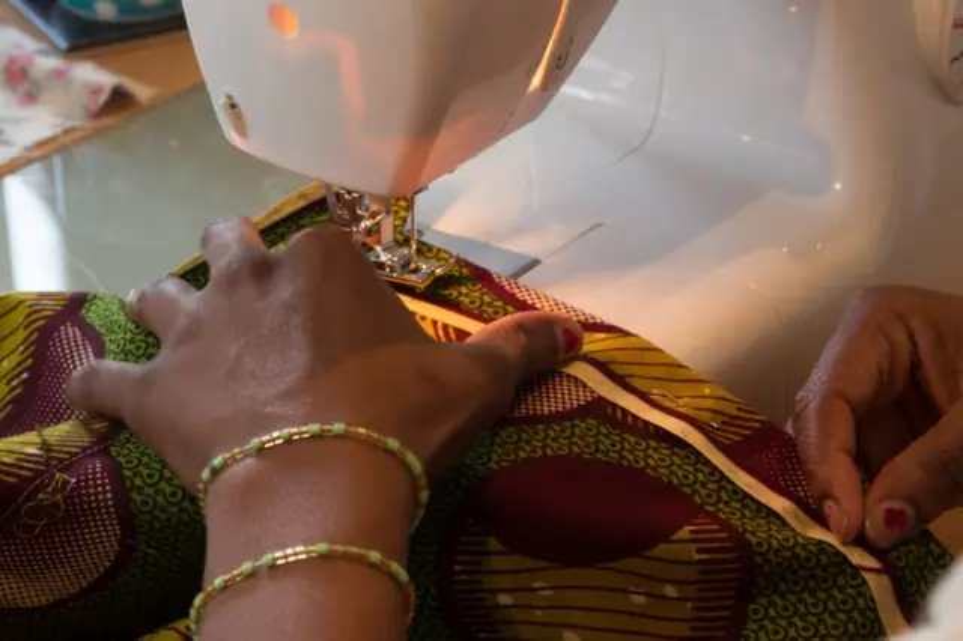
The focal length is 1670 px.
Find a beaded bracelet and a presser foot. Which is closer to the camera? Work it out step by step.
Beaded bracelet: at (321, 432), depth: about 43.8 cm
Presser foot: at (384, 238), depth: about 57.2 cm
Depths: 43.8 < 57.2
Closer to the camera: beaded bracelet
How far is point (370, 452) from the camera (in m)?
0.440
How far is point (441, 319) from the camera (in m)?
0.540
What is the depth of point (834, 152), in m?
0.632
